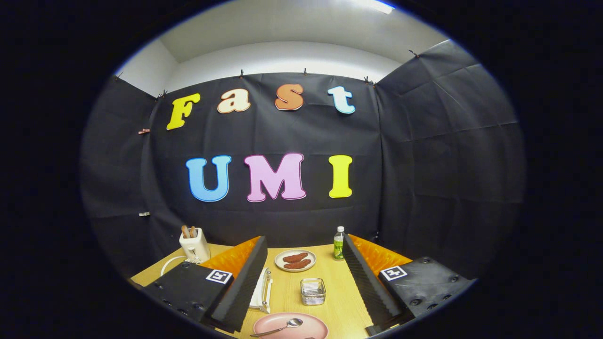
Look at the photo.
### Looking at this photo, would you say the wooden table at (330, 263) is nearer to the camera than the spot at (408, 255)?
yes

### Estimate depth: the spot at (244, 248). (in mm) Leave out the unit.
111

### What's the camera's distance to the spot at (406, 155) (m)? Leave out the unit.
0.834

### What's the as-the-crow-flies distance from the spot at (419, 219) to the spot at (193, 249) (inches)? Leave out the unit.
48.3

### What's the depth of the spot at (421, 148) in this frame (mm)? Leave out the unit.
720

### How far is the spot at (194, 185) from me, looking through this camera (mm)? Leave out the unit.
746

